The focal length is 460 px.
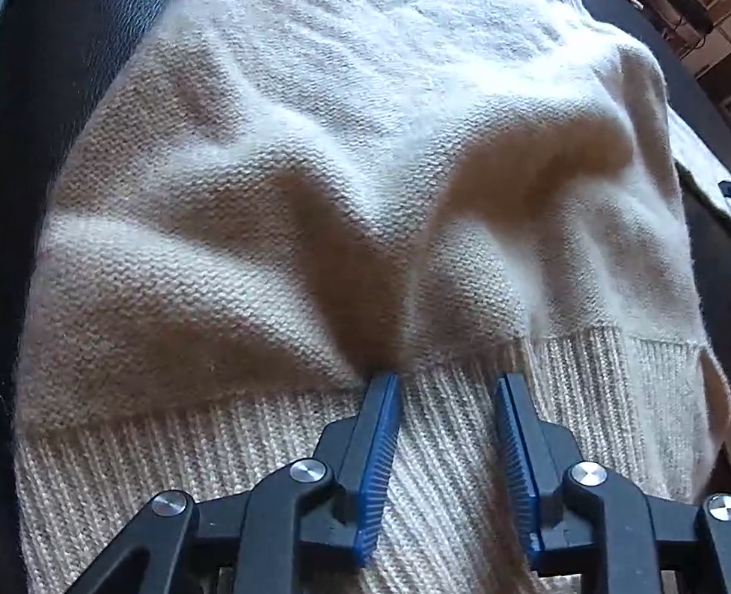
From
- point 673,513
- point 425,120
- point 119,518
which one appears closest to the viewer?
point 673,513

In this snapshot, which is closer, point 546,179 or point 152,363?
point 152,363

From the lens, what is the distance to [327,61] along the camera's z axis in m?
0.134

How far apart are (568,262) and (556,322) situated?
22 millimetres

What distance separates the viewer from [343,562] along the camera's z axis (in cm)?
7.0

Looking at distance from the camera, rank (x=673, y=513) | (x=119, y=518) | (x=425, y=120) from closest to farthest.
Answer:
(x=673, y=513), (x=119, y=518), (x=425, y=120)

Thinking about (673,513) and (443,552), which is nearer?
(673,513)

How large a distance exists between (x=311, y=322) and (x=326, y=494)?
0.041 meters

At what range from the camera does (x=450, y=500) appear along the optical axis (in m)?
0.101

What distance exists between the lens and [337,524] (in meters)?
0.074

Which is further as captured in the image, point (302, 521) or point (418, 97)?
point (418, 97)

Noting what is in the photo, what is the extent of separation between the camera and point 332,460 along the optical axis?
0.087 metres

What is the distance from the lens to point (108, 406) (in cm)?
9.0

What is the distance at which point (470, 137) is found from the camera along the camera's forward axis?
0.405ft

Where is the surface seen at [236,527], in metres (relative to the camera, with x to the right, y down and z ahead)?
(-0.024, 0.041, 0.073)

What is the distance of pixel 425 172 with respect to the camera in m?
0.116

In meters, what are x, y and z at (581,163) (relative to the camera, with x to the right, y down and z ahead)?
(0.079, -0.049, 0.151)

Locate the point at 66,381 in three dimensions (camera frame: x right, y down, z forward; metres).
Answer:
(-0.067, 0.020, 0.085)

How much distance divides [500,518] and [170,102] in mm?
135

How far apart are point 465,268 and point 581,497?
0.219 ft

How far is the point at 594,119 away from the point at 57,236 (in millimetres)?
176

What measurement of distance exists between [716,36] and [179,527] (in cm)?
233.4

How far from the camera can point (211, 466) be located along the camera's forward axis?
0.311ft
